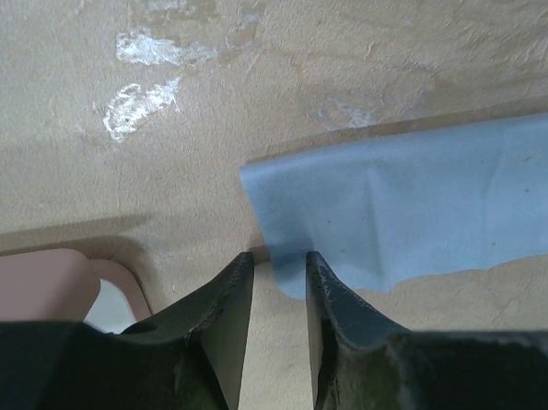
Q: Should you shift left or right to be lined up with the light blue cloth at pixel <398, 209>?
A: Right, no doubt.
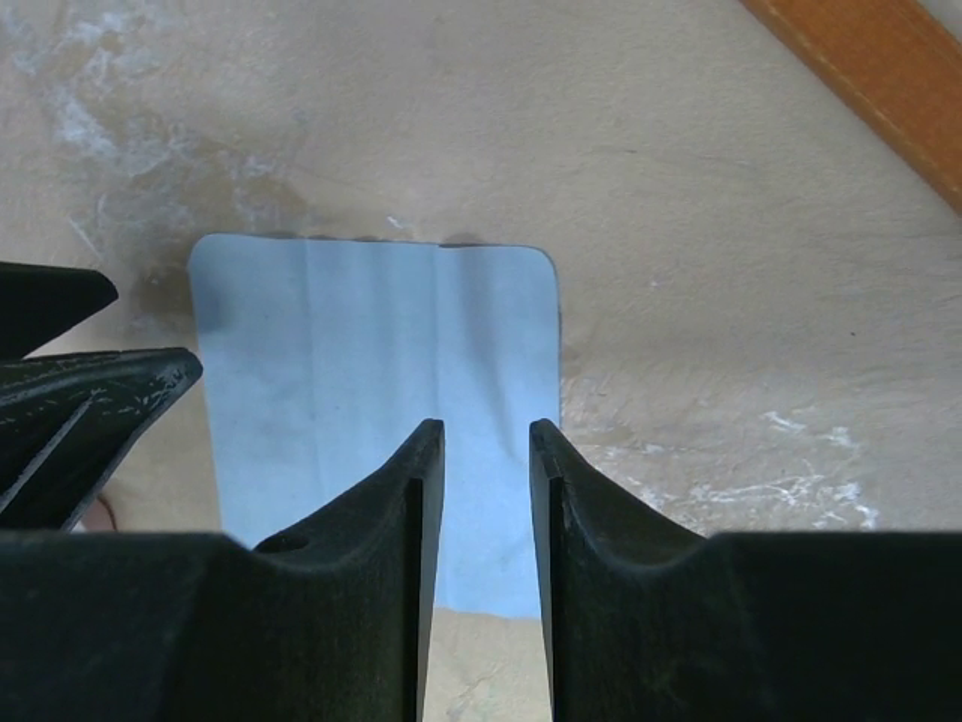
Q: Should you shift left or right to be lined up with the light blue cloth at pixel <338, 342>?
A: Left, no doubt.
